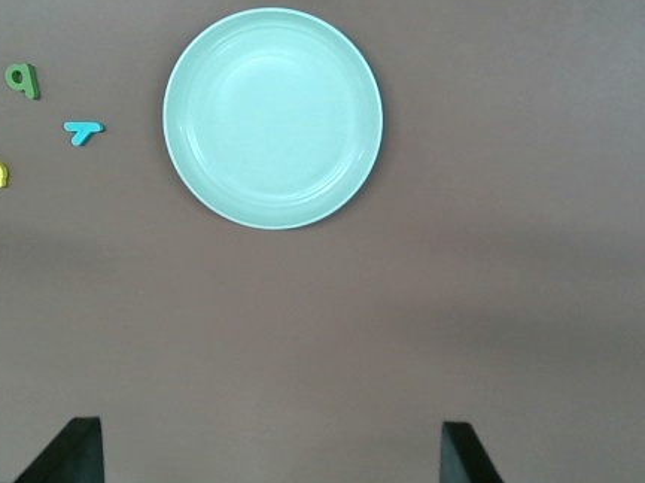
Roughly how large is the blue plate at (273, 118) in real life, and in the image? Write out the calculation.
Actual span ≈ 19.9 cm
Edge pixels: (273, 9), (273, 228)
Span in pixels = 228 - 9 = 219 px
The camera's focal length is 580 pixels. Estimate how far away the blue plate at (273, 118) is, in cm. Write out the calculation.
Distance = focal length × actual span / span in pixels = 580 × 19.9 / 219 = 52.7 cm
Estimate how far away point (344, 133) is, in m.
0.54
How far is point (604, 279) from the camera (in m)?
0.57
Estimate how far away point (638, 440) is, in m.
0.62
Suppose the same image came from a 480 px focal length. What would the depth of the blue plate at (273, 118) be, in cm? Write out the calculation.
Distance = focal length × actual span / span in pixels = 480 × 19.9 / 219 = 43.6 cm
